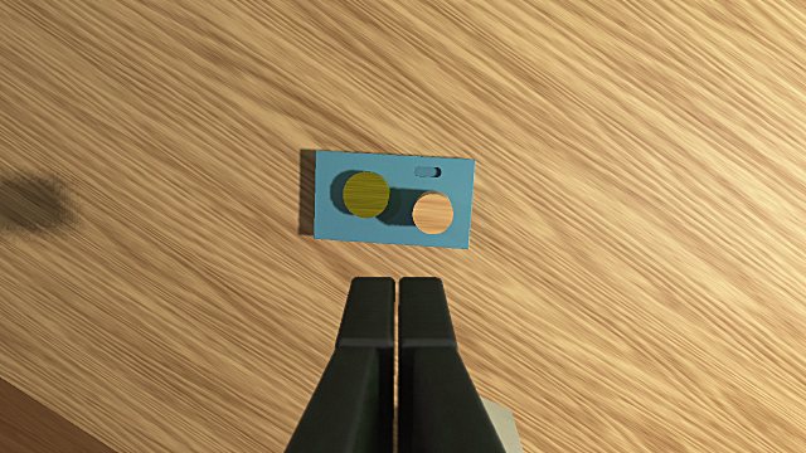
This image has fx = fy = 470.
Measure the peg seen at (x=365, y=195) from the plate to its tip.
Approximately 11 millimeters.
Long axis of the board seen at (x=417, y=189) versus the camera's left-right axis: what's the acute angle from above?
Approximately 3 deg.
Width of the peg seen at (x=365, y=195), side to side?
Approximately 30 millimeters.
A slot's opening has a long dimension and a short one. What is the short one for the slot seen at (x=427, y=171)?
Approximately 7 millimeters.
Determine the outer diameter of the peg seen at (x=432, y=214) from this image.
Approximately 24 millimeters.
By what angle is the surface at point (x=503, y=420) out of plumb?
Approximately 0 deg.
